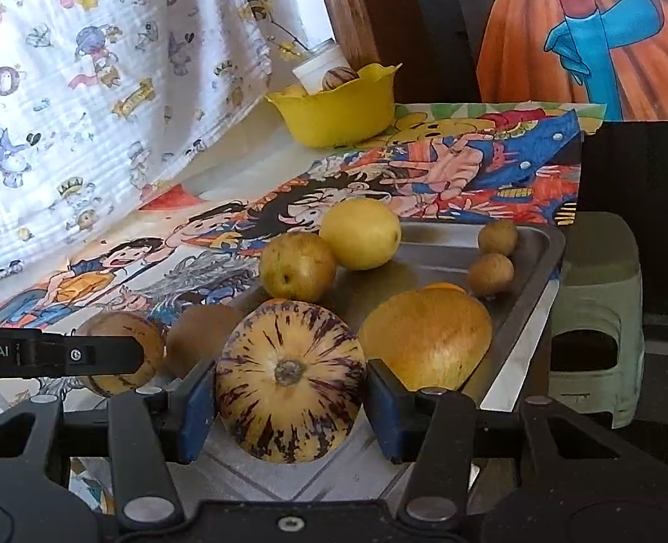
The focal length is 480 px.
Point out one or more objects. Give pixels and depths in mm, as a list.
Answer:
- green stool [596,320]: 766 mm
- tray [441,259]: 344 mm

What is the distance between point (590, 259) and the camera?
2.506 ft

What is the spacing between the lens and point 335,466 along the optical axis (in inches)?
8.07

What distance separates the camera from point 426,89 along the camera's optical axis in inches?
37.62

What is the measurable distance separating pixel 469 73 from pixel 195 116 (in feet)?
1.971

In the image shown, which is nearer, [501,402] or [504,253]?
[501,402]

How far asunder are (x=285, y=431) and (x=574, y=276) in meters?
0.782

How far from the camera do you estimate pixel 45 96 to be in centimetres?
44.6

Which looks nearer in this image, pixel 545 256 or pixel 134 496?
pixel 134 496

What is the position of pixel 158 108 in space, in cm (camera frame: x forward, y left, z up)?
(57.4, 22.6, 21.3)

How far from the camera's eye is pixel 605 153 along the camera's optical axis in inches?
33.88

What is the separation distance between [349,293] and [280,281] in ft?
0.177

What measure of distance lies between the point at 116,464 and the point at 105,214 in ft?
1.773

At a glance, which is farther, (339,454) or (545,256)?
(545,256)

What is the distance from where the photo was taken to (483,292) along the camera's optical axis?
0.928ft

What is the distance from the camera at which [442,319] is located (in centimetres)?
20.5

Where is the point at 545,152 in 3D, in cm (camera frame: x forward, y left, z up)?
(44.3, -21.5, 11.7)

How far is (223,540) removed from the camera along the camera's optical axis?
0.051m
